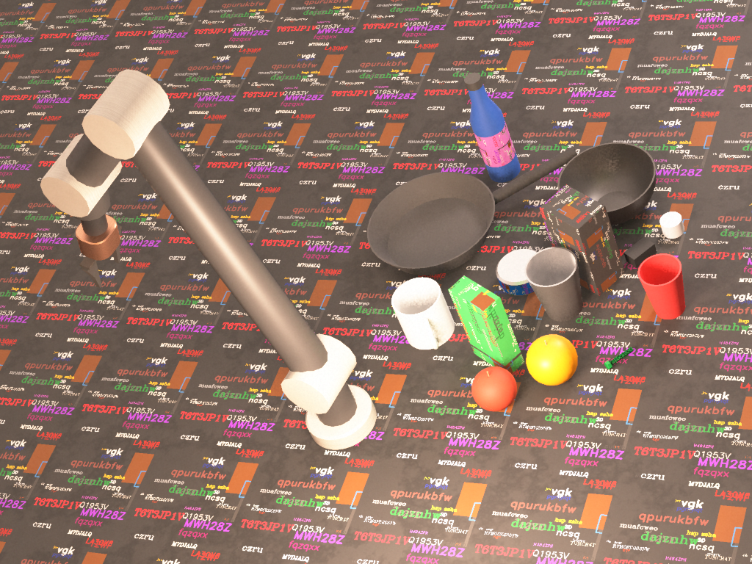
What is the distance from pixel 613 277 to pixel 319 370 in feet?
1.768

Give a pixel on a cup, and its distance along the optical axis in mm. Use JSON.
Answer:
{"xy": [556, 282], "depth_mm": 2978}

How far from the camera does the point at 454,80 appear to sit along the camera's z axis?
3.475m

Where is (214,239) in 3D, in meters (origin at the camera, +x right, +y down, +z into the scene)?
(-0.243, -0.065, 2.640)

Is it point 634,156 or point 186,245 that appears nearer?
point 634,156

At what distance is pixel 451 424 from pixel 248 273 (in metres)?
0.444

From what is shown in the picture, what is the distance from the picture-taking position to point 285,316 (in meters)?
2.750

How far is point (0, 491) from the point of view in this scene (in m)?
3.088

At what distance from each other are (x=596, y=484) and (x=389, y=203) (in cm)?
76.7

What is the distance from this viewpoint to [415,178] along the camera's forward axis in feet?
10.874

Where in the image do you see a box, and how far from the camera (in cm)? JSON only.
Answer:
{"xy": [584, 236], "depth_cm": 287.4}

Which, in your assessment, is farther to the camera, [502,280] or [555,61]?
[555,61]

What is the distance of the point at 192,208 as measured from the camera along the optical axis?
2604mm

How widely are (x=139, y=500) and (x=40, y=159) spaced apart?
1021 mm

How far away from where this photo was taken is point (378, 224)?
126.52 inches

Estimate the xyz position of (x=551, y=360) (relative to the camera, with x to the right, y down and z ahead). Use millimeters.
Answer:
(282, 125, 2813)

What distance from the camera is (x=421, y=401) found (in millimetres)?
2932

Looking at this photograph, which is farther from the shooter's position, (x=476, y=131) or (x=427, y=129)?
(x=427, y=129)

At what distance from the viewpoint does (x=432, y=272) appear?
10.197 ft
